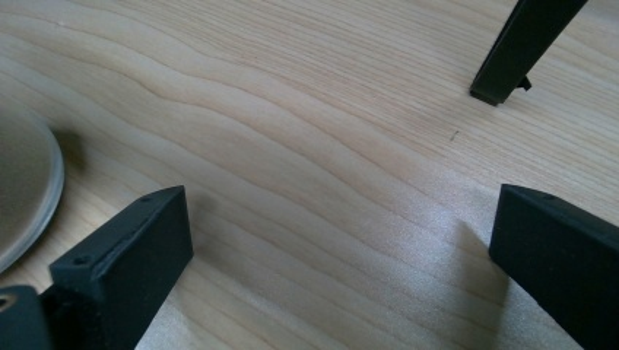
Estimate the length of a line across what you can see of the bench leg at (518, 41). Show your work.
True span ≈ 1.3 cm
Endpoints: (502, 30), (541, 56)
Span in the image = √((541 - 502)² + (56 - 30)²) = 47 px
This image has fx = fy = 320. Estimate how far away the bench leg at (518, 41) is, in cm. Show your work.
Distance = focal length × true span / span in the image = 320 × 1.3 / 47 = 8.9 cm
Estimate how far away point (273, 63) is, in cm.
11.9
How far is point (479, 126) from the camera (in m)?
0.11
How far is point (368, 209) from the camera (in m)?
0.09
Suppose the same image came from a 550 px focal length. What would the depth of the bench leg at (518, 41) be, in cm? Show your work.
Distance = focal length × true span / span in the image = 550 × 1.3 / 47 = 15.2 cm
